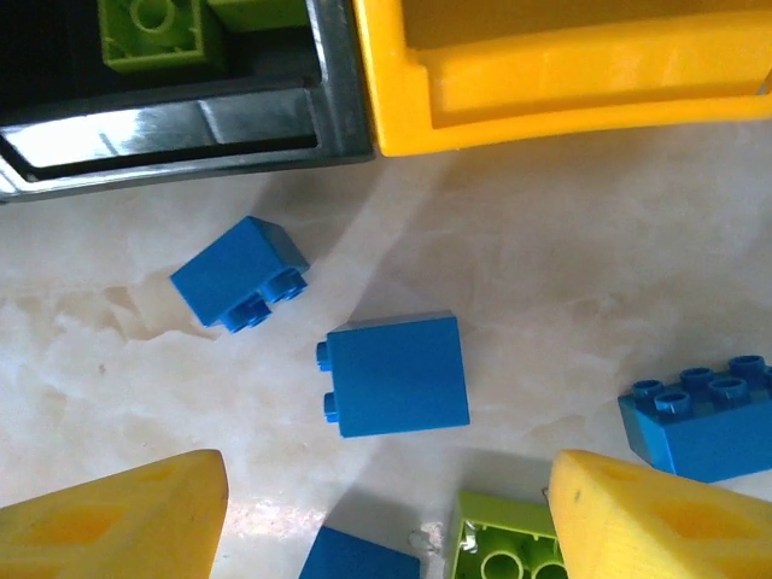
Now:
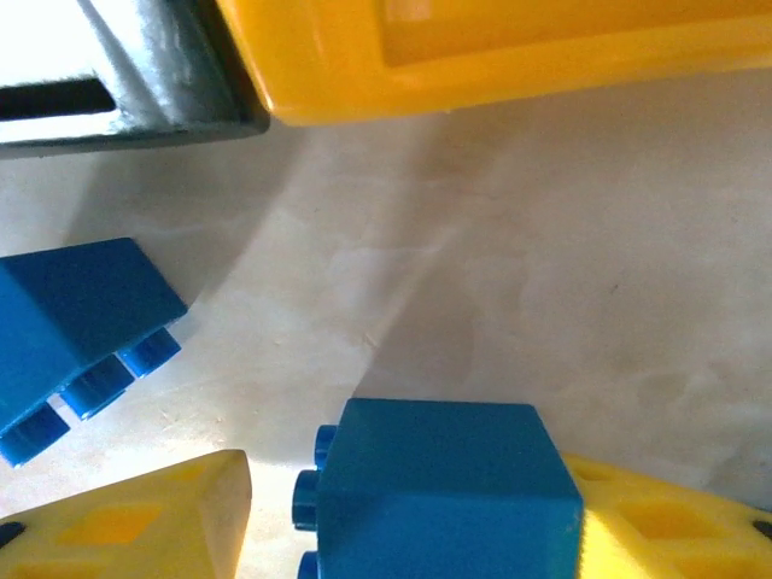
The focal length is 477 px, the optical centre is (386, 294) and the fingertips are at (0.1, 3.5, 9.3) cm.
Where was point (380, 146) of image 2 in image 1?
[422, 174]
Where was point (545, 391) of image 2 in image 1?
[517, 312]
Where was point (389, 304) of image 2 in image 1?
[424, 262]
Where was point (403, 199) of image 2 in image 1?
[433, 203]
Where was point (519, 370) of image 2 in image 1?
[501, 299]
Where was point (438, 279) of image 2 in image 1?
[452, 247]
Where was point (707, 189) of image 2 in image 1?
[598, 196]
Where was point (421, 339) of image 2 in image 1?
[444, 282]
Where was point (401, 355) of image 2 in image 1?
[432, 291]
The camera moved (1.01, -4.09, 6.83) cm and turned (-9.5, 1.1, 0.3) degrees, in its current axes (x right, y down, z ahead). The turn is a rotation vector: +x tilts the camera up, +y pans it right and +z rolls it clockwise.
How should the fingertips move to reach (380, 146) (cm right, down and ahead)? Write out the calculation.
Same point in image 1: (422, 174)
Lens distortion: small
Without the rotation = (422, 174) rotated by (9.5, -1.1, -0.3) degrees = (414, 85)
Parallax in y = 85 - 146 = -61 px
Pixels from centre = 85 - 294 = -209 px
Depth = (focal length · move down - pixels from centre · move ahead) / parallax = (477 · (-4.09) - (-209) · 6.83) / (-61) = (-1950.93 - (-1427.47)) / (-61) = -523.46 / (-61) = 8.6 cm
Right of the camera = (x - centre x) · depth / focal length = (380 - 386) · 8.6 / 477 = -0.1 cm
Down from the camera = (y - centre y) · depth / focal length = (146 - 294) · 8.6 / 477 = -2.7 cm
From the fingertips = (right, down, depth) - fingertips = (-0.1, -2.7, 8.6) - (0.1, 3.5, 9.3) = (-0.2, -6.2, -0.7) cm
If I closed now, would that point be between the fingertips? no
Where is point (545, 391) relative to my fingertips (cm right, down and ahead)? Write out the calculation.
Same point in image 1: (517, 312)
Lens distortion: small
Without the rotation = (517, 312) rotated by (9.5, -1.1, -0.3) degrees = (508, 232)
Parallax in y = 232 - 391 = -159 px
Pixels from centre = 232 - 294 = -62 px
Depth = (focal length · move down - pixels from centre · move ahead) / parallax = (477 · (-4.09) - (-62) · 6.83) / (-159) = (-1950.93 - (-423.46)) / (-159) = -1527.47 / (-159) = 9.6 cm
Right of the camera = (x - centre x) · depth / focal length = (545 - 386) · 9.6 / 477 = 3.2 cm
Down from the camera = (y - centre y) · depth / focal length = (391 - 294) · 9.6 / 477 = 2.0 cm
From the fingertips = (right, down, depth) - fingertips = (3.2, 2.0, 9.6) - (0.1, 3.5, 9.3) = (3.1, -1.5, 0.3) cm
If I closed now, would that point be between the fingertips? maybe
